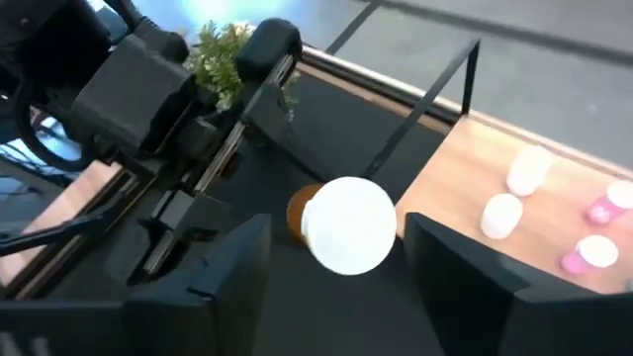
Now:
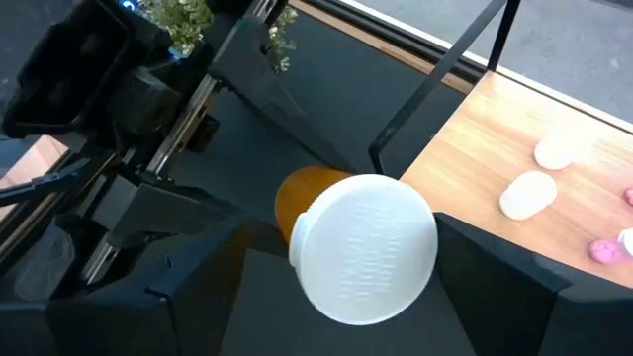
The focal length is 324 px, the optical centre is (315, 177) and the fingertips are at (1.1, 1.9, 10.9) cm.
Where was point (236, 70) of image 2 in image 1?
[262, 117]
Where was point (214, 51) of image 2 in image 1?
[244, 105]
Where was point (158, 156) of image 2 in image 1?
[203, 179]
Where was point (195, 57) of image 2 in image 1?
[233, 110]
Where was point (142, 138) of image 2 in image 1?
[195, 165]
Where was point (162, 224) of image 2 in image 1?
[209, 224]
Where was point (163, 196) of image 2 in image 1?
[212, 203]
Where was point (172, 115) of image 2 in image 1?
[215, 149]
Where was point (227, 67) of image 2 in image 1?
[255, 115]
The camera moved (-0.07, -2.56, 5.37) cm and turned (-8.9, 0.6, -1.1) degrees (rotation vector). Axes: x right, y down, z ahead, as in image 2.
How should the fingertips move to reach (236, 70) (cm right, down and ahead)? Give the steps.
In image 1: (262, 117)
Lens distortion: small
Without the rotation = (262, 117) rotated by (8.9, -0.6, 1.1) degrees = (258, 62)
Shift in x = 258 - 236 = 22 px
Pixels from centre = 258 - 315 = -57 px
Depth = (focal length * move right - pixels from centre * move ahead) / shift = (324 * (-0.07) - (-57) * 5.37) / 22 = (-22.68 - (-306.09)) / 22 = 283.41 / 22 = 12.9 cm
Right of the camera = (x - centre x) * depth / focal length = (236 - 315) * 12.9 / 324 = -3.1 cm
Down from the camera = (y - centre y) * depth / focal length = (70 - 177) * 12.9 / 324 = -4.3 cm
From the fingertips = (right, down, depth) - fingertips = (-3.1, -4.3, 12.9) - (1.1, 1.9, 10.9) = (-4.2, -6.2, 2.0) cm
Between the fingers? no
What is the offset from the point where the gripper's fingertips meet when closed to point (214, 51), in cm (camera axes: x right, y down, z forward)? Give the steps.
In image 1: (244, 105)
Lens distortion: small
Without the rotation = (244, 105) rotated by (8.9, -0.6, 1.1) degrees = (239, 48)
Shift in x = 239 - 214 = 25 px
Pixels from centre = 239 - 315 = -76 px
Depth = (focal length * move right - pixels from centre * move ahead) / shift = (324 * (-0.07) - (-76) * 5.37) / 25 = (-22.68 - (-408.12)) / 25 = 385.44 / 25 = 15.4 cm
Right of the camera = (x - centre x) * depth / focal length = (214 - 315) * 15.4 / 324 = -4.8 cm
Down from the camera = (y - centre y) * depth / focal length = (51 - 177) * 15.4 / 324 = -6.0 cm
From the fingertips = (right, down, depth) - fingertips = (-4.8, -6.0, 15.4) - (1.1, 1.9, 10.9) = (-5.9, -7.9, 4.5) cm
Between the fingers? no
